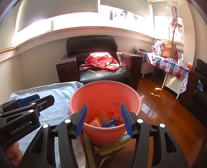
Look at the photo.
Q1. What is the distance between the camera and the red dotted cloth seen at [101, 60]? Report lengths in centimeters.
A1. Somewhere near 95.6 centimeters.

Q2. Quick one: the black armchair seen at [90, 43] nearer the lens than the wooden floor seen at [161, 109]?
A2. no

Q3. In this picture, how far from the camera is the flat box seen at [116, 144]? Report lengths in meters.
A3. About 0.297 meters.

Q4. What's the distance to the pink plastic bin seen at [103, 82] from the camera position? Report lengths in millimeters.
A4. Roughly 336 millimeters.

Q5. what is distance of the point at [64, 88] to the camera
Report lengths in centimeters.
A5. 35.6 centimeters from the camera.

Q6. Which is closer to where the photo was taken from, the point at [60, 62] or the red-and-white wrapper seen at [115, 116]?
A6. That would be the red-and-white wrapper seen at [115, 116].

